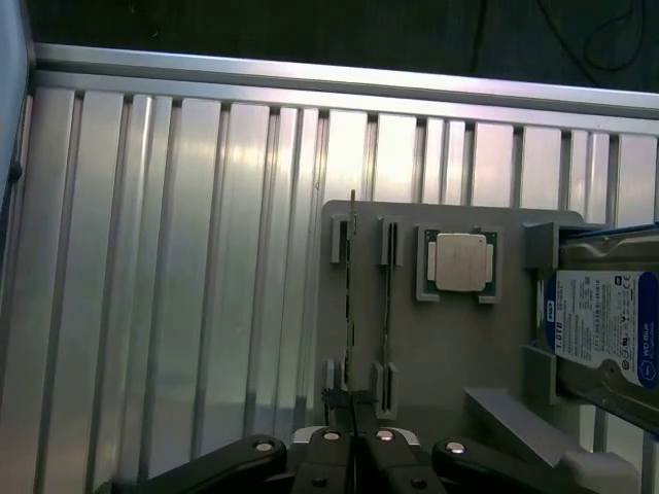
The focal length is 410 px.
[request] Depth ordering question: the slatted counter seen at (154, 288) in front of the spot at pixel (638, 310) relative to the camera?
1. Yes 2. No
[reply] 2
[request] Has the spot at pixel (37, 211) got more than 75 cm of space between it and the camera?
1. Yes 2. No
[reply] 2
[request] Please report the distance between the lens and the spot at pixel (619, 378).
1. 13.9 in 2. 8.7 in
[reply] 2
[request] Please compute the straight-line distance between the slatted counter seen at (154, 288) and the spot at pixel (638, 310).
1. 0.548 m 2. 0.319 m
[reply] 2
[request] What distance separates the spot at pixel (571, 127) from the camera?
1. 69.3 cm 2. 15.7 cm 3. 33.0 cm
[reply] 3
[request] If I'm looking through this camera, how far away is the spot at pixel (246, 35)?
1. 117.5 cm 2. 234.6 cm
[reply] 1
